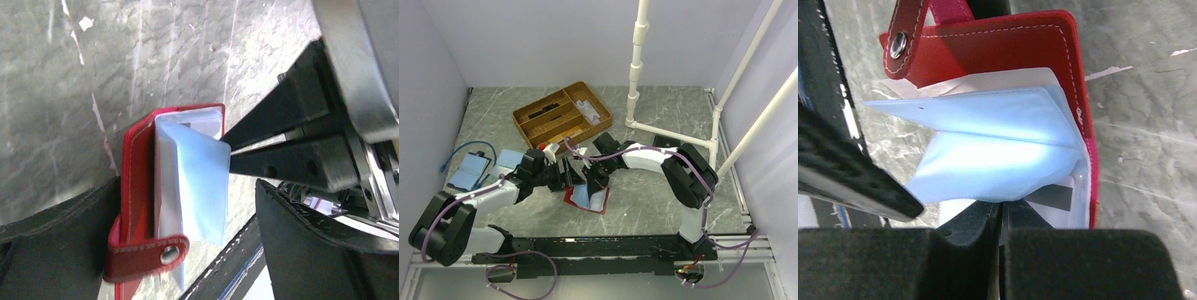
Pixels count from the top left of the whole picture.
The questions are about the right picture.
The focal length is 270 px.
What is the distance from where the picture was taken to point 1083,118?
0.367 ft

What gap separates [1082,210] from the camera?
0.449ft

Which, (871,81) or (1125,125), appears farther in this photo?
(871,81)

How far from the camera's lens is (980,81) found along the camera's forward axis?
121 mm

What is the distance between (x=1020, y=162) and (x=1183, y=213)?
82mm

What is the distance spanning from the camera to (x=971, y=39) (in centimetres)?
10.5

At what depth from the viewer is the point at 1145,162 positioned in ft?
0.414

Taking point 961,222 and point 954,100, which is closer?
point 961,222

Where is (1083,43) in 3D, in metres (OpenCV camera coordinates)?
(0.042, -0.052, 0.130)

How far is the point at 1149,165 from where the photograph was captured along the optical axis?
0.410 feet

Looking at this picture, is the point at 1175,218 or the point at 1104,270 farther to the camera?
the point at 1175,218

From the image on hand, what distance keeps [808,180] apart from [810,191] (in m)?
0.011

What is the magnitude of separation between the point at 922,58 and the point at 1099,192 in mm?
109

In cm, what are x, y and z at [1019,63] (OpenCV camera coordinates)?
(0.9, -3.4, 10.5)

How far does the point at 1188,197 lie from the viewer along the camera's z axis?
11.9 centimetres

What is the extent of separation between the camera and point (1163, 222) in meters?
0.127

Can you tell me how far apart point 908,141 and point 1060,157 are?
12.9 cm
